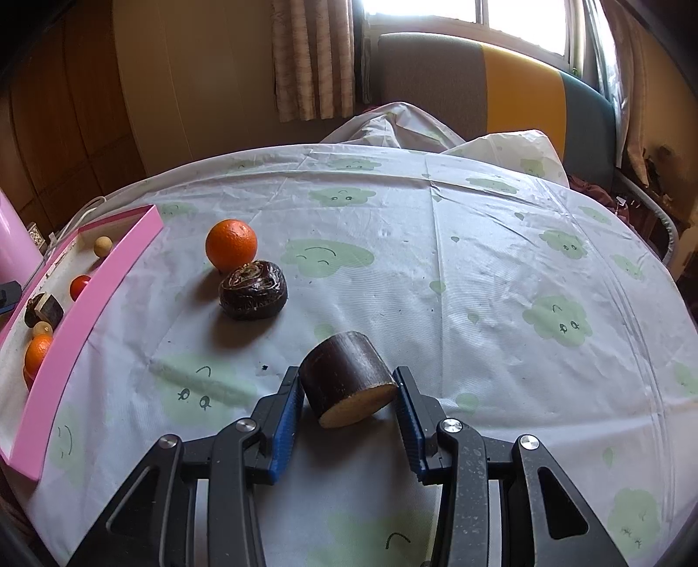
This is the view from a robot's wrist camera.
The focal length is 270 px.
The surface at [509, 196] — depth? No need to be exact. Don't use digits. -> Twenty-six centimetres
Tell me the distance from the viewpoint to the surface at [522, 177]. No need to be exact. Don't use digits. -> Thirty-one centimetres
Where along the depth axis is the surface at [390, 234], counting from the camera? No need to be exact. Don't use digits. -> Twenty centimetres
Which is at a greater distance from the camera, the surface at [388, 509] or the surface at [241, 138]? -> The surface at [241, 138]
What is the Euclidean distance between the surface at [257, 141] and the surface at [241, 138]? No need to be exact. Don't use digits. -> Nine centimetres
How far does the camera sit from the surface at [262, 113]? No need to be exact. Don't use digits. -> Ninety-six centimetres
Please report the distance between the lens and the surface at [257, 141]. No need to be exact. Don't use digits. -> One hundred seven centimetres
